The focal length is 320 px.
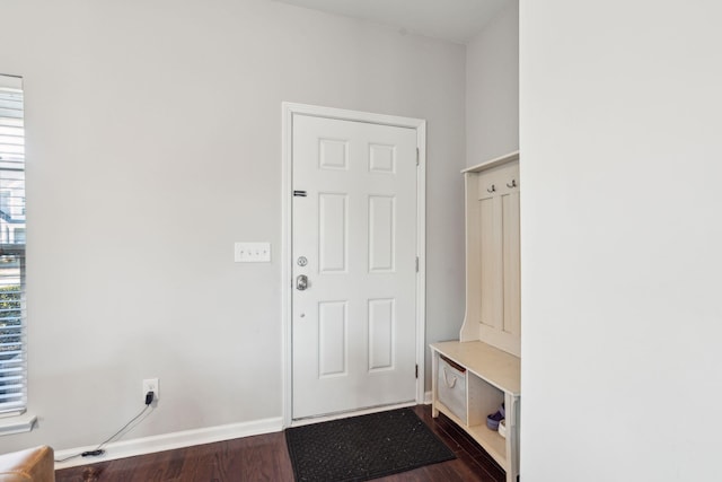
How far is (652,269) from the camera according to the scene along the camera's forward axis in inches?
29.5

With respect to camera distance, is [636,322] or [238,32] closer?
[636,322]

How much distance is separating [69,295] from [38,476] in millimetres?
1251

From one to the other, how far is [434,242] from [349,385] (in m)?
1.16

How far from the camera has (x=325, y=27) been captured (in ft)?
6.82

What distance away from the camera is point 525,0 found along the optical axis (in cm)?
106

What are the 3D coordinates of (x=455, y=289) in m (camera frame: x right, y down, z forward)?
(0.71, 0.37, 2.41)

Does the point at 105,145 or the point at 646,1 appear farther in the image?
the point at 105,145

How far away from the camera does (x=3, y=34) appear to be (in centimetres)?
157

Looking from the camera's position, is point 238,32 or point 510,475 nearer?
point 510,475

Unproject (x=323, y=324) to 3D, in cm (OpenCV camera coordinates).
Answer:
(-25, 55, 209)

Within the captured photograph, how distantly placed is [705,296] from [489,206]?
4.81 feet

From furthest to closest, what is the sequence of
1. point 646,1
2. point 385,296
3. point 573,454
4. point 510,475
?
point 385,296 → point 510,475 → point 573,454 → point 646,1

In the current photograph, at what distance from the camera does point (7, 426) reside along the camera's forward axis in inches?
61.2

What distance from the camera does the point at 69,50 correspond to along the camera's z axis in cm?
166

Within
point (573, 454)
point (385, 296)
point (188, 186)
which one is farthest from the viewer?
point (385, 296)

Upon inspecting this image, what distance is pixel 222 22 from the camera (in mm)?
1883

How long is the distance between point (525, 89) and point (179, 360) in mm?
2126

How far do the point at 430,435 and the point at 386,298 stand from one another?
860 mm

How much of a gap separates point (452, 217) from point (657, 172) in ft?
5.41

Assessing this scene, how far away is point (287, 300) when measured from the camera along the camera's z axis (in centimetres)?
200

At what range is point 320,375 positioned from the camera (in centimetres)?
208

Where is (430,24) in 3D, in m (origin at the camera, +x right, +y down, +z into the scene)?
(0.48, -1.49, 2.19)
